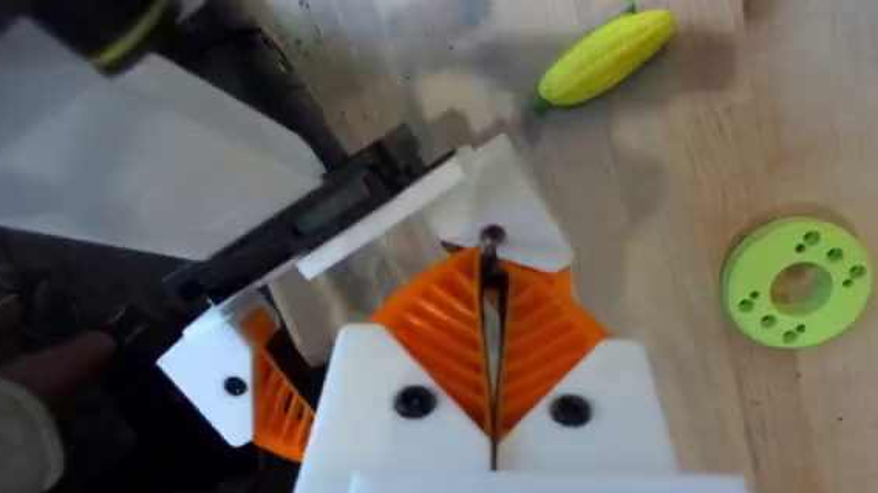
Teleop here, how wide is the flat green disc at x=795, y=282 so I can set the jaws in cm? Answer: around 9.0 centimeters
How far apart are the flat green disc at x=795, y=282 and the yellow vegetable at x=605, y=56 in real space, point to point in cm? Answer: around 20.0 centimeters
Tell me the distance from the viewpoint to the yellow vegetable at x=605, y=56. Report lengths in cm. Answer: around 32.0 centimeters
